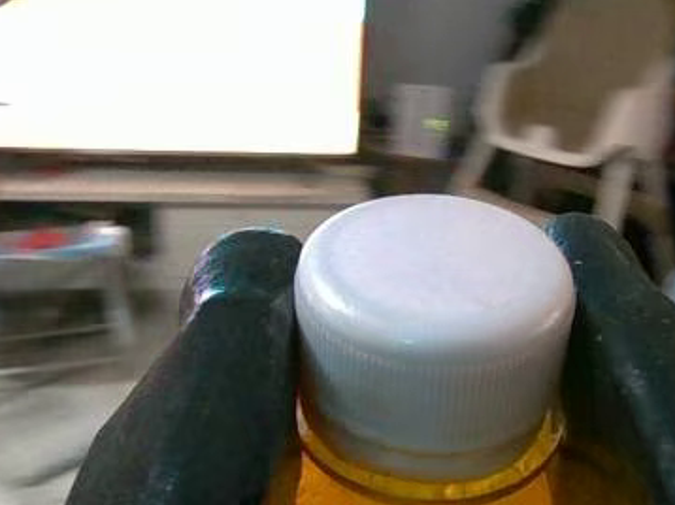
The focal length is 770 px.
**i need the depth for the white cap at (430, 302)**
6.9 centimetres from the camera.

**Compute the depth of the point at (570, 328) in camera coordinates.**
That's 7.2 centimetres.

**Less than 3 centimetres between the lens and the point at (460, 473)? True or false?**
false

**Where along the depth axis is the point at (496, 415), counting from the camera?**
7.0 centimetres from the camera.

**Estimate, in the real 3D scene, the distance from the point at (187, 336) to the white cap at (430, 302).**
roughly 2.2 centimetres

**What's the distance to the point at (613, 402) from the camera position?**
Somewhere near 6.5 centimetres.

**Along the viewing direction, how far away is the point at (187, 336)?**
About 7.0 centimetres from the camera.

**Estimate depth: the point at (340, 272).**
Estimated at 7.4 centimetres.

